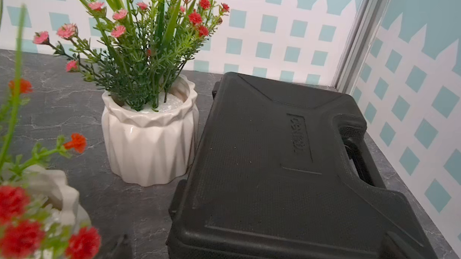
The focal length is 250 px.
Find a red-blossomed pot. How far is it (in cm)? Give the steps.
Position in the image: (149, 140)
Opposite edges: (105, 144), (197, 123)
Apparent span = √((197 - 105)² + (144 - 123)²) = 94 px
True span ≈ 8.6 cm
Distance from the camera = focal length × true span / apparent span = 250 × 8.6 / 94 = 22.9 cm
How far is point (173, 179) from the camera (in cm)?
26.5
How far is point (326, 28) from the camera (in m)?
0.507
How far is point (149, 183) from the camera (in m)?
0.252
